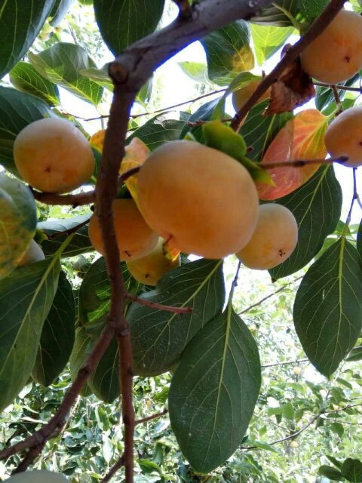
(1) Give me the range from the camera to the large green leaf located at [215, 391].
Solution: 63.6 cm
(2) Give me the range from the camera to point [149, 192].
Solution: 40.9 cm
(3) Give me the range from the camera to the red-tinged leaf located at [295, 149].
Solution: 63.3 cm
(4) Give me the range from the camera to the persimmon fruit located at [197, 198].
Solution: 40.1 cm
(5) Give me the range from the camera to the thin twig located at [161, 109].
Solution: 76.3 cm
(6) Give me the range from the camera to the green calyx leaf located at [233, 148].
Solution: 42.3 cm
